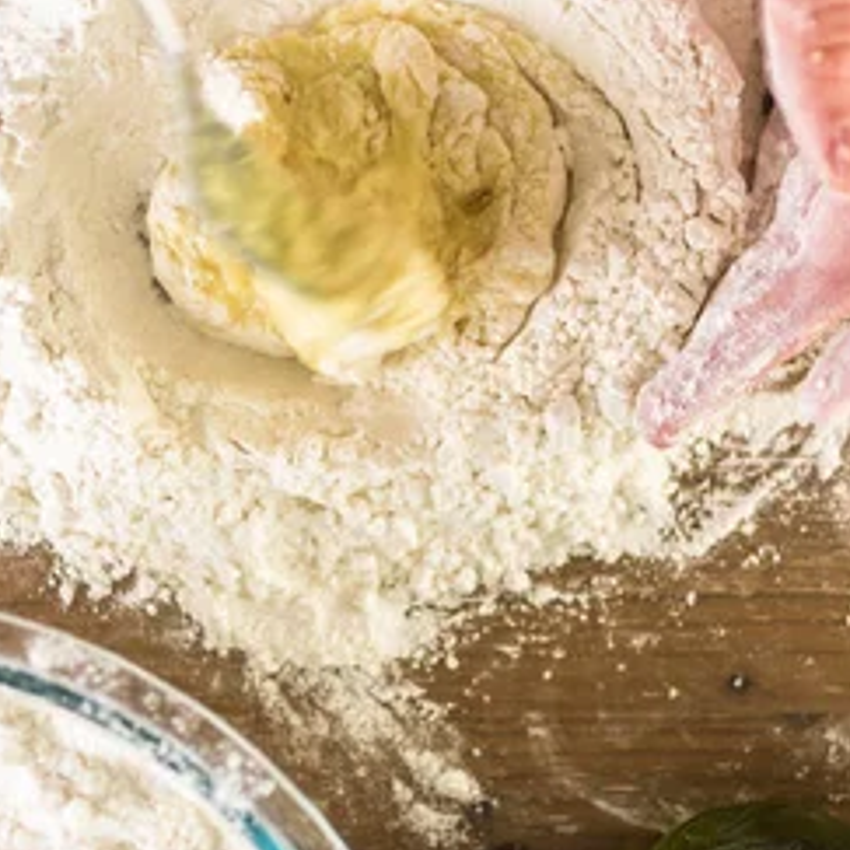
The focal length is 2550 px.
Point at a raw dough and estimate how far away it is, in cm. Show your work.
Location: (400, 155)
Edges: (159, 274), (585, 82)
Apparent span = √((585 - 159)² + (274 - 82)²) = 467 px
Physical span ≈ 10.5 cm
Depth = focal length · physical span / apparent span = 2550 · 10.5 / 467 = 57.3 cm
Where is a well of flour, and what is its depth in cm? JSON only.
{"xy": [204, 362], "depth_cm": 58.5}
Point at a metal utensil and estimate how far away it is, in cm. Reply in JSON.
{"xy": [271, 197], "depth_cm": 53.4}
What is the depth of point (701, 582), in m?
0.581
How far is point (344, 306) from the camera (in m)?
0.543
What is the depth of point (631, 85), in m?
0.566
